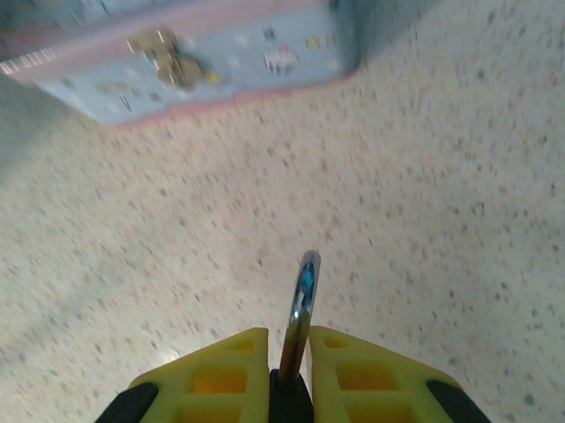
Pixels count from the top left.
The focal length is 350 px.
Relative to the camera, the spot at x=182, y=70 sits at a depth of 170 millimeters.
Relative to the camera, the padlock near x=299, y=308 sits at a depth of 84 millimeters.
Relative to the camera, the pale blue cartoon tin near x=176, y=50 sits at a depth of 159 millimeters.
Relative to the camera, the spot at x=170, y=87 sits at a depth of 188 millimeters.
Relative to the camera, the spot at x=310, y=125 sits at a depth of 190 millimeters.
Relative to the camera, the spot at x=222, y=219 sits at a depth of 194 millimeters.
